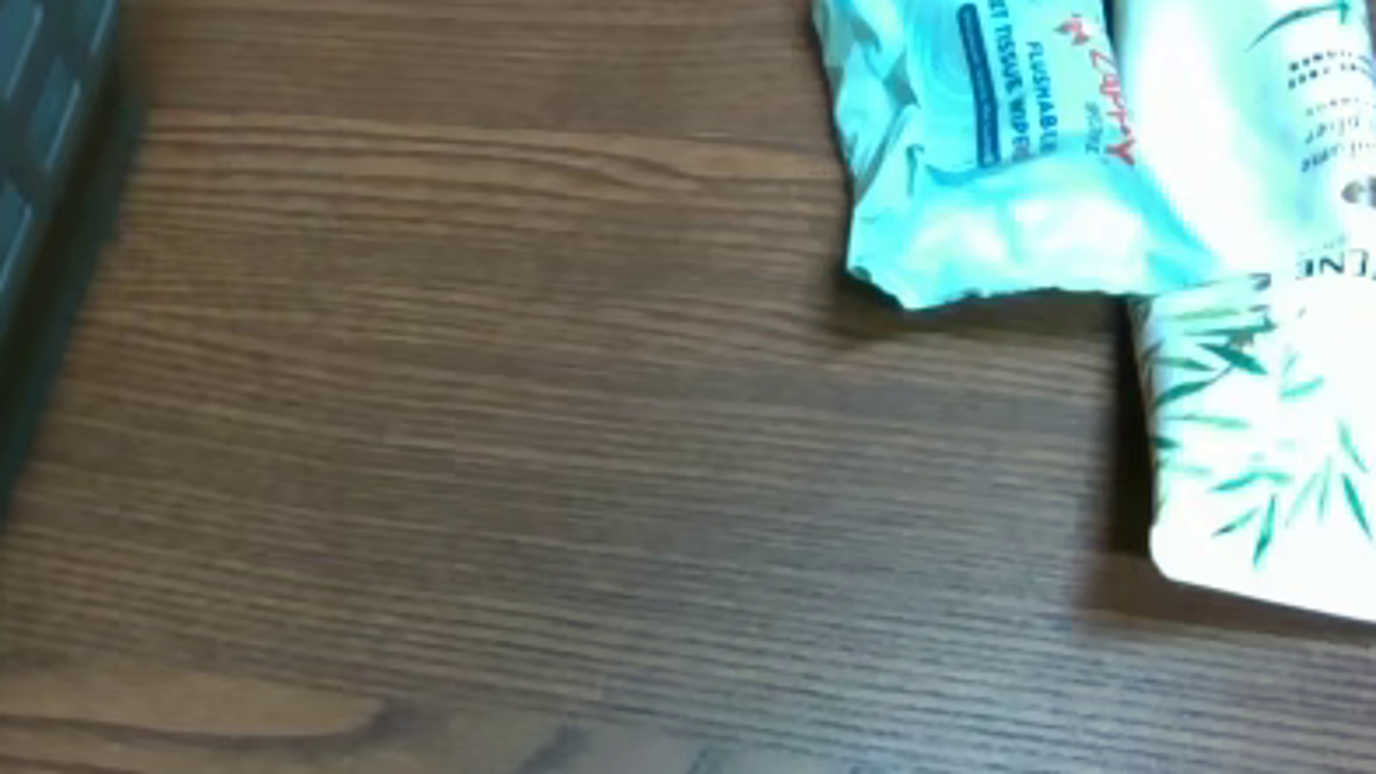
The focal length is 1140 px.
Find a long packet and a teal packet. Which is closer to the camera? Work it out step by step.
Long packet: at (1304, 457), depth ~ 22.4 cm
Teal packet: at (1006, 197), depth ~ 25.1 cm
Comparison: 22.4 < 25.1
Answer: long packet
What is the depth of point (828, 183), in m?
0.295
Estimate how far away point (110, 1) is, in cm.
27.7
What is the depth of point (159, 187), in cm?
31.6
